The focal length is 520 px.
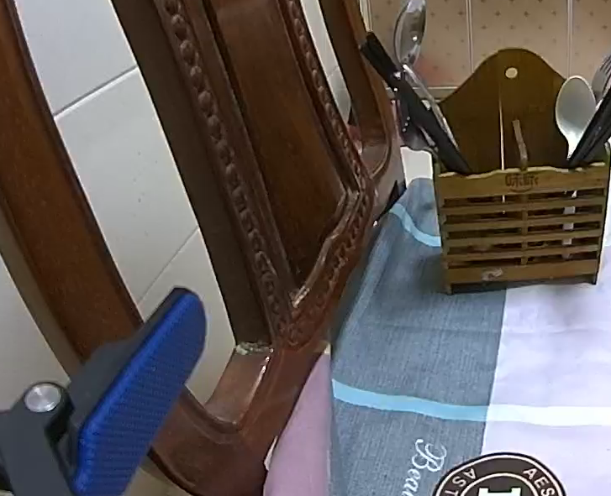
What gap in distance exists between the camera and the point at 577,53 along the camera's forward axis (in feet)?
5.29

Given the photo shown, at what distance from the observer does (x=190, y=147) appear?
272mm

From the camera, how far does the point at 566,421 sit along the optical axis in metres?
0.31

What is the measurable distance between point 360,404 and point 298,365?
0.253 ft

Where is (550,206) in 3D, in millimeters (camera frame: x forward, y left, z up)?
(375, -193, 29)

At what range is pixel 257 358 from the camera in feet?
1.00

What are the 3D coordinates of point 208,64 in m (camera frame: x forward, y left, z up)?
(0.273, 0.057, 0.099)

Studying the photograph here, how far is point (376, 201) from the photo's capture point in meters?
0.47

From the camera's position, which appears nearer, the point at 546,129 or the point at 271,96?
the point at 271,96

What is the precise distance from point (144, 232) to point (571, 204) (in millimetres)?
592

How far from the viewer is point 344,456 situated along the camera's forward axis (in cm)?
33.9

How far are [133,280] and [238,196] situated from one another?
50.3 centimetres

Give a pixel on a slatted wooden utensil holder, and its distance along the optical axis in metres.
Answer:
(523, 221), 0.391 metres

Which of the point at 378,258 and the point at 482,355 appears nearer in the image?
the point at 482,355

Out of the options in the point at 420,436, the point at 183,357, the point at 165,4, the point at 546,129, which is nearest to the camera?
the point at 183,357

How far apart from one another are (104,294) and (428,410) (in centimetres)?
24.9

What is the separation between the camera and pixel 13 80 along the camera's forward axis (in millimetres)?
158

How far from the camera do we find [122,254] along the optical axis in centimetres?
71.0

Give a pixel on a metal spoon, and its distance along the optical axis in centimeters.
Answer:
(411, 29), 38.8 centimeters
